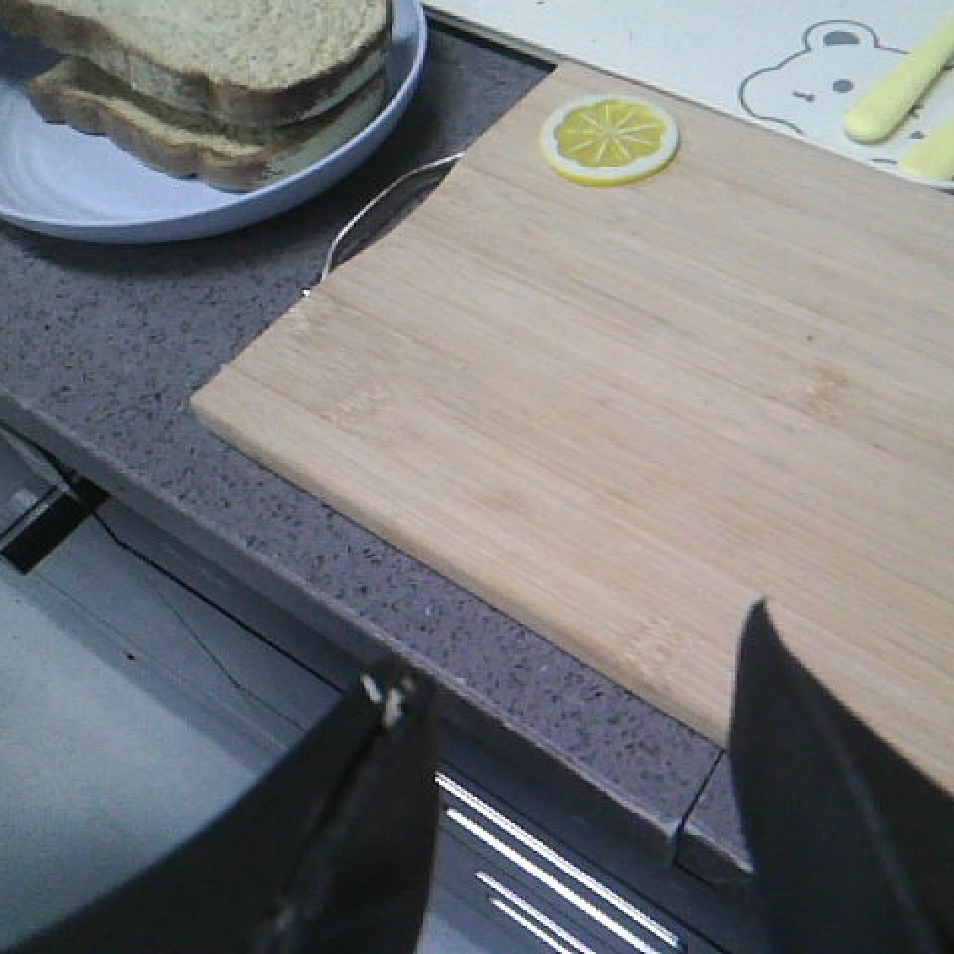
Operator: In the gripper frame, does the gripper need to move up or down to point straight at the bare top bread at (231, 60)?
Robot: Shift up.
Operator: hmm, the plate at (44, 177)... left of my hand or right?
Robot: My answer: left.
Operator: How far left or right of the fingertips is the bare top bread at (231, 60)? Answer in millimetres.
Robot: From here, 138 mm left.
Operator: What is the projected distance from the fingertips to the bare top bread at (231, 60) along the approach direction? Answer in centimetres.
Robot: 33.1 cm ahead.
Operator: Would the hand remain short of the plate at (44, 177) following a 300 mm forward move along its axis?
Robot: Yes
